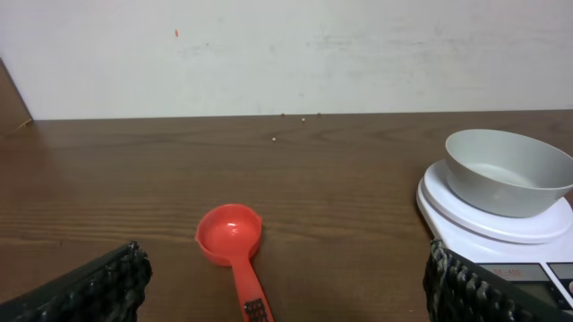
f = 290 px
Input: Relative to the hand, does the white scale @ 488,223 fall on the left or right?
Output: The white scale @ 488,223? right.
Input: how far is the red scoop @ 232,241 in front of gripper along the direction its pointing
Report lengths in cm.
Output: Around 16.2 centimeters forward.
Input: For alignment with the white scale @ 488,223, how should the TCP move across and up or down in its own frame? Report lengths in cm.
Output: It's 19.6 centimeters right and 10.6 centimeters down.
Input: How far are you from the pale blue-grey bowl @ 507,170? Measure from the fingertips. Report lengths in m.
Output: Roughly 0.361 meters.
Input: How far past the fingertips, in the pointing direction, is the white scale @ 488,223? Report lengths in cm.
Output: 15.7 centimeters along the approach axis.
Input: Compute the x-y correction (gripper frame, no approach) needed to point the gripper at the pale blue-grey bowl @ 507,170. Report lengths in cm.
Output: Go 26.0 centimeters right and 8.9 centimeters down.
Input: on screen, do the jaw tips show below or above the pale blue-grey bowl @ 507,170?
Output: In the camera image, the jaw tips are below the pale blue-grey bowl @ 507,170.
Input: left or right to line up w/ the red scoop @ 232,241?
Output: Left, no doubt.
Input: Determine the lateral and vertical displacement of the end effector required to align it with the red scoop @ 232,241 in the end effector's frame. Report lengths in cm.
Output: Shift 5.8 centimeters left and 13.4 centimeters down.
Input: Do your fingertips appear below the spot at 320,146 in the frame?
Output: Yes.
